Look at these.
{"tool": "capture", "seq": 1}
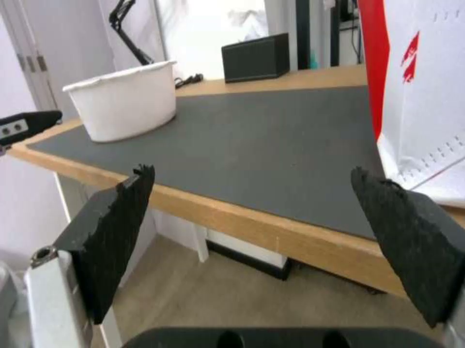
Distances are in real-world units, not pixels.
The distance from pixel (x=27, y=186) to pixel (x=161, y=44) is 722 millimeters.
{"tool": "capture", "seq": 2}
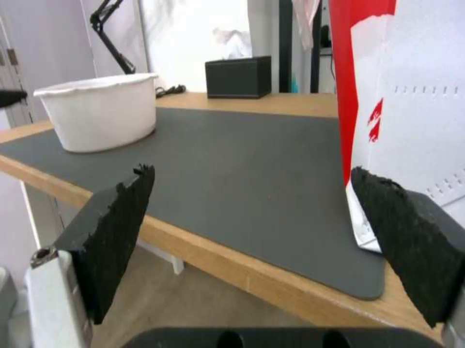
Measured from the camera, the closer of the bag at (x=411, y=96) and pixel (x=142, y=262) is the bag at (x=411, y=96).
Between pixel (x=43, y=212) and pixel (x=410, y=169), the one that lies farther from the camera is pixel (x=43, y=212).
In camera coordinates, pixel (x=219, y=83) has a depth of 823 millimeters.
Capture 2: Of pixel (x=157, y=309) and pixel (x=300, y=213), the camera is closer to pixel (x=300, y=213).
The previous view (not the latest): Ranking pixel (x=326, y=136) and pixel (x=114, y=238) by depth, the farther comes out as pixel (x=326, y=136).
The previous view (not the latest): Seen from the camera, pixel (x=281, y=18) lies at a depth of 933 millimeters.
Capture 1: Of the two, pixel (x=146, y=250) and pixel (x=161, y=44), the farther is pixel (x=146, y=250).
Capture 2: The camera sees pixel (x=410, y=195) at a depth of 92 millimeters.
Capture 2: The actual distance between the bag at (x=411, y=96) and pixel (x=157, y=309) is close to 1264 millimeters.
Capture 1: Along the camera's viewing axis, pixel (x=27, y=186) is 960 millimeters out.
